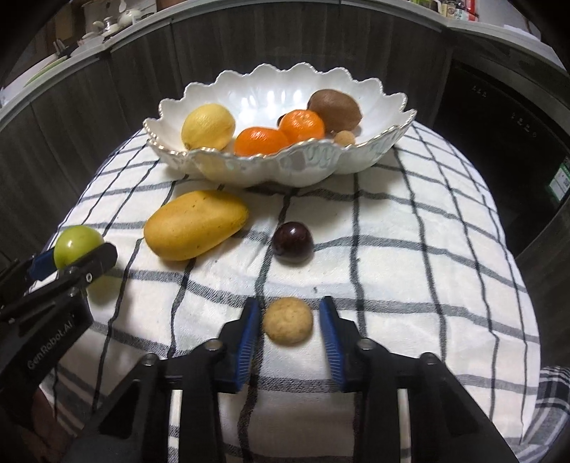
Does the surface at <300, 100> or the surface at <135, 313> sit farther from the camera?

Of the surface at <300, 100> and the surface at <135, 313>, the one farther from the camera is the surface at <300, 100>.

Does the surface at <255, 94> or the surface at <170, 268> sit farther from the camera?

Of the surface at <255, 94> and the surface at <170, 268>, the one farther from the camera is the surface at <255, 94>.

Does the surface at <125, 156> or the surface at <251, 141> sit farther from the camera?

Of the surface at <125, 156> and the surface at <251, 141>, the one farther from the camera is the surface at <125, 156>.

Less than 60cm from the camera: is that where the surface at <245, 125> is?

yes

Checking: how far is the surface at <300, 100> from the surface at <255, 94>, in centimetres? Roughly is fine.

The distance from the surface at <300, 100> to the surface at <255, 94> is 7cm.

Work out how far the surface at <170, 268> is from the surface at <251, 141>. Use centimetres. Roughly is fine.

The estimated distance from the surface at <251, 141> to the surface at <170, 268> is 12cm.

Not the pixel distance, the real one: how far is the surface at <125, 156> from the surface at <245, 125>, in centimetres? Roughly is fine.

The distance separating the surface at <125, 156> and the surface at <245, 125> is roughly 20cm.

